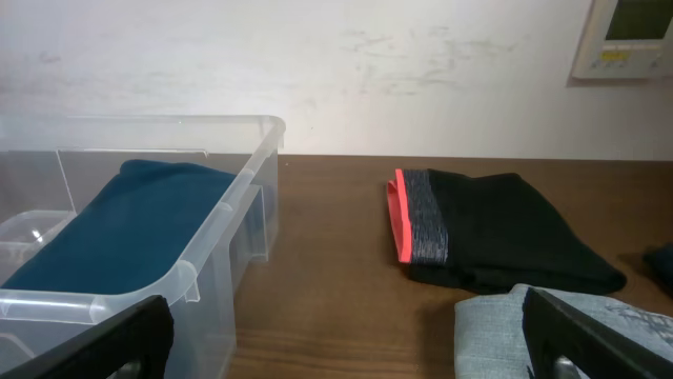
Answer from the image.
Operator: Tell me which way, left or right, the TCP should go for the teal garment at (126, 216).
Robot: Left.
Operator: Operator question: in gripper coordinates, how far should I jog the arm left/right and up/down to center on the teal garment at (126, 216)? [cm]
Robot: Left 19.5 centimeters / down 8.4 centimeters.
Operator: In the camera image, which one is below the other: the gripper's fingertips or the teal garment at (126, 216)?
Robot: The gripper's fingertips.
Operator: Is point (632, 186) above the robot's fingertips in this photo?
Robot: Yes.
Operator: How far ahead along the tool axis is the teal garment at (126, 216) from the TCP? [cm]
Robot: 20.4 centimeters.
